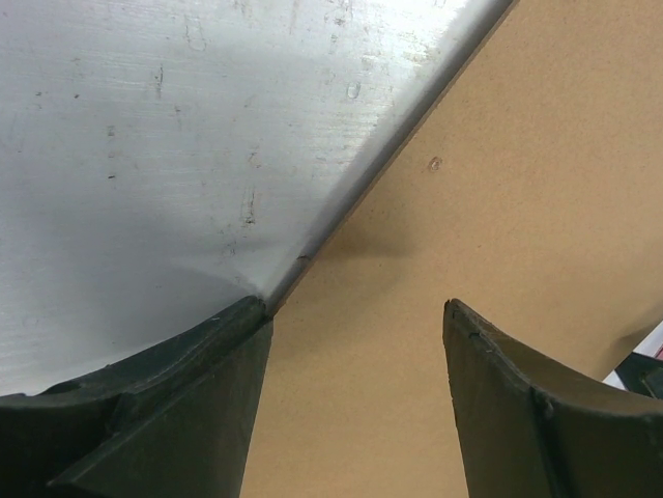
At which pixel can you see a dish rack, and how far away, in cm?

not visible

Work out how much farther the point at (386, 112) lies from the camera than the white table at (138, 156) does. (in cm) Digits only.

2.6

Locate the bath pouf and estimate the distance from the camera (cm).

bath pouf not found

